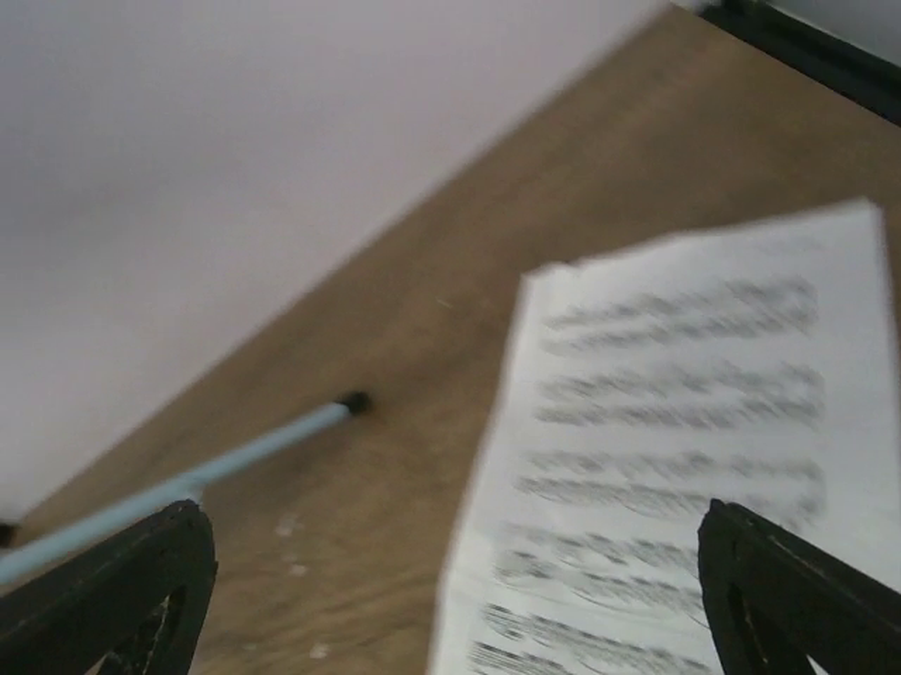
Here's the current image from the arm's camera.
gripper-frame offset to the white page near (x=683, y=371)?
0.126 m to the right, then 0.074 m down, then 0.197 m forward
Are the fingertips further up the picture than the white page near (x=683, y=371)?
No
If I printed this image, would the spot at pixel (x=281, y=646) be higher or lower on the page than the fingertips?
Lower
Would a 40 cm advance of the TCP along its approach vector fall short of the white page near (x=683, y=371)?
No
